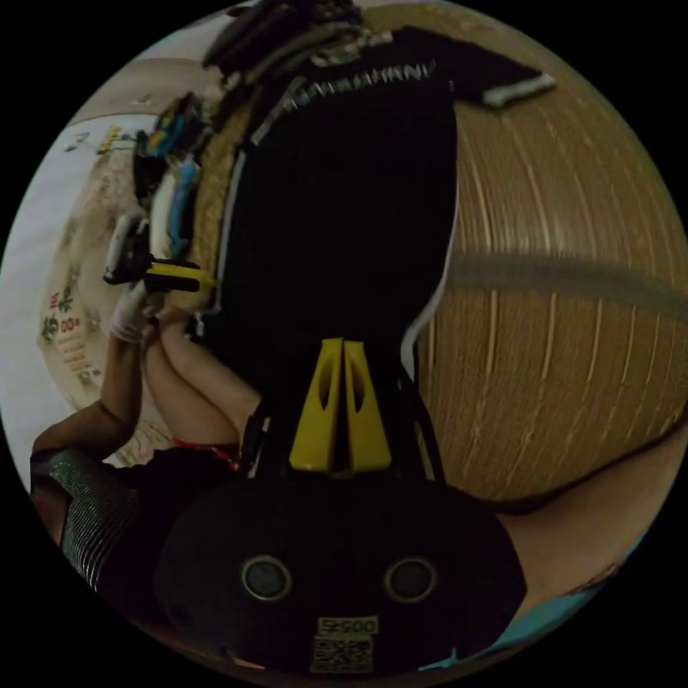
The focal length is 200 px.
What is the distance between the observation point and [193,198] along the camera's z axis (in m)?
0.545
